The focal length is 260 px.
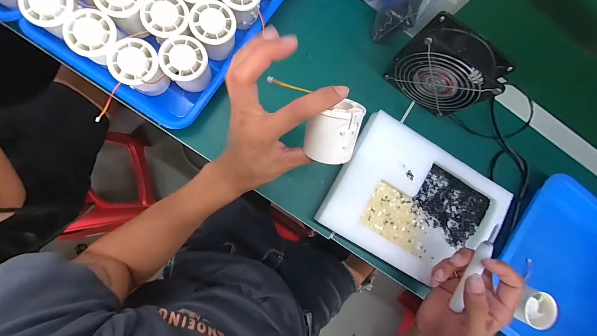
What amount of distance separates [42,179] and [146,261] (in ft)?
1.15

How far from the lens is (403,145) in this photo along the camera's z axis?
0.38 metres

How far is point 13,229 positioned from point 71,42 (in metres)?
0.36

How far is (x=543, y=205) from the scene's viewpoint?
1.782 feet

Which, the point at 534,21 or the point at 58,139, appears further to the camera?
the point at 534,21

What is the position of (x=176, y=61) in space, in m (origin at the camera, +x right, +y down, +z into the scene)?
(-0.150, -0.131, 0.322)

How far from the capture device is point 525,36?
688 mm

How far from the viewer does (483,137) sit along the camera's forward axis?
0.45m

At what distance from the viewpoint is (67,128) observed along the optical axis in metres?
0.54

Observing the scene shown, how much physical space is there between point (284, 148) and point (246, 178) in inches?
2.05

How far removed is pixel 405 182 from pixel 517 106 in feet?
0.96

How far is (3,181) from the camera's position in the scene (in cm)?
32.2

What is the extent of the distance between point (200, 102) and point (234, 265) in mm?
291

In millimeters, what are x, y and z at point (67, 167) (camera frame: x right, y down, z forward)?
(-478, -1, 541)

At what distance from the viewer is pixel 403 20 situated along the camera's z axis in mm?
374

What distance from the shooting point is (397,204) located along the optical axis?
39.2cm

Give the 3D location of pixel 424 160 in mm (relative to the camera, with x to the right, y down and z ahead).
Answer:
(185, -11, 384)

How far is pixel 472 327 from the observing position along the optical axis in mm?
288

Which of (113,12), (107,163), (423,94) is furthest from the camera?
(107,163)

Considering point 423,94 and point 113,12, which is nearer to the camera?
point 113,12

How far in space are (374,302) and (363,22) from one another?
3.797ft

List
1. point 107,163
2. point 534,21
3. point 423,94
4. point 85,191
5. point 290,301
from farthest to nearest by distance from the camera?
1. point 107,163
2. point 534,21
3. point 85,191
4. point 290,301
5. point 423,94

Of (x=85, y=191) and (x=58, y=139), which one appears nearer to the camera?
(x=58, y=139)
